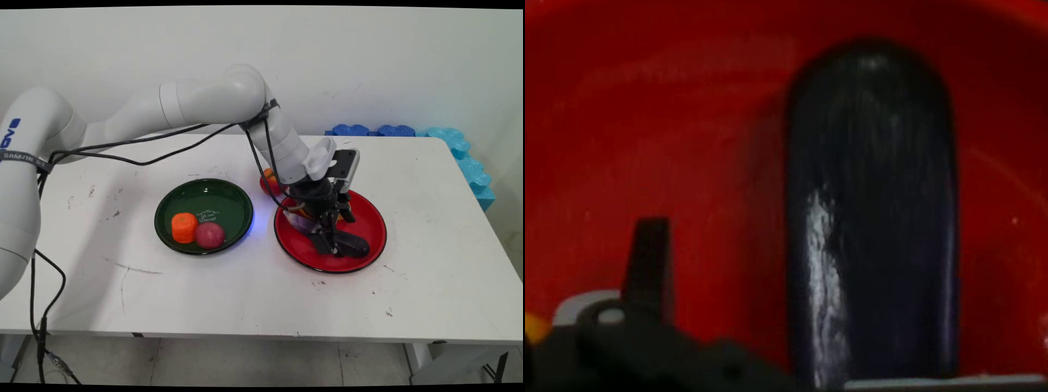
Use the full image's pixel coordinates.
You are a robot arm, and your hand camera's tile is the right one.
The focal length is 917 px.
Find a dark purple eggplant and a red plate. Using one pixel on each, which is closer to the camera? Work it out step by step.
Dark purple eggplant: pixel (870, 192), depth ≈ 19.1 cm
Red plate: pixel (542, 132), depth ≈ 23.2 cm
Compare the depths: 19.1 < 23.2
Closer: dark purple eggplant
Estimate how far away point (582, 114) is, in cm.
23.3
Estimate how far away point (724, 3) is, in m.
0.225
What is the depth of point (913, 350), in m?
0.182
